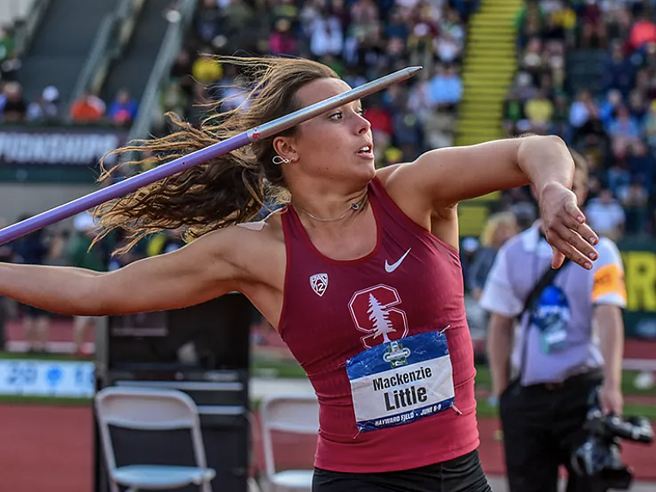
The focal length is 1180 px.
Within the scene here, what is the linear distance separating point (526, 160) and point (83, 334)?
15.3 meters

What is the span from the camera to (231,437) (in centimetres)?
699

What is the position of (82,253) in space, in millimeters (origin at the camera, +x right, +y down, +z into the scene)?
(-3733, 111, 17901)

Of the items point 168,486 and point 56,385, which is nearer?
point 168,486

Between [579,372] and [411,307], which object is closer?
[411,307]

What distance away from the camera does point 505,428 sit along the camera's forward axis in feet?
19.2

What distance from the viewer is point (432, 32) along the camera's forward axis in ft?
79.9

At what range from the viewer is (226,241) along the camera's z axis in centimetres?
355

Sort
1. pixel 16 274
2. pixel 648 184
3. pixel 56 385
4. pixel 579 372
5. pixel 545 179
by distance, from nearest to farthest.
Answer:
pixel 545 179 < pixel 16 274 < pixel 579 372 < pixel 56 385 < pixel 648 184

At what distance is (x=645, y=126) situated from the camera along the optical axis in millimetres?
21039

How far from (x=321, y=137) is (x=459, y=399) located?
87 centimetres

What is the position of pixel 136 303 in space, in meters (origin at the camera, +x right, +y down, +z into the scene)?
(-0.57, 0.17, 3.53)

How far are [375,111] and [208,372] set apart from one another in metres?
15.3

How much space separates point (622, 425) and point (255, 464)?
426cm

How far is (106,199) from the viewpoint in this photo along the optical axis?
3.50m

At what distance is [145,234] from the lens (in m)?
4.02

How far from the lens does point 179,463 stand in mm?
7108

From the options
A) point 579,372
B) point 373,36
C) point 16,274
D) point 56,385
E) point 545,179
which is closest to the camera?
point 545,179

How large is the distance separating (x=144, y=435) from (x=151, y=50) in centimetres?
2204

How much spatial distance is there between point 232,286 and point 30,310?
1466cm

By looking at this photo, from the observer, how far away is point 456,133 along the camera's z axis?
23.1 m

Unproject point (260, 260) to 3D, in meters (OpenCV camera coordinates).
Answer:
(-0.20, 0.04, 3.48)

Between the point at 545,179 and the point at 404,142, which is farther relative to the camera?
the point at 404,142
